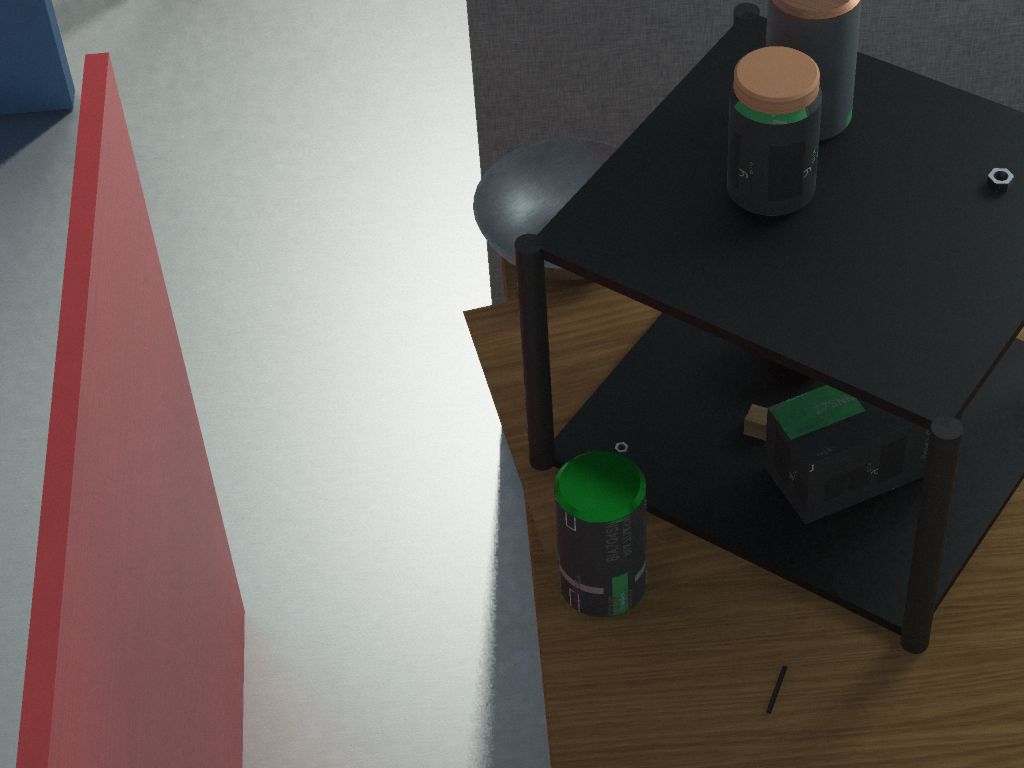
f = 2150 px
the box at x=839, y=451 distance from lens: 1.60 meters
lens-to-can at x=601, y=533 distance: 1.53 meters
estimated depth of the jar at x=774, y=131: 1.47 meters
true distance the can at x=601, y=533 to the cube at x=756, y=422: 0.22 meters
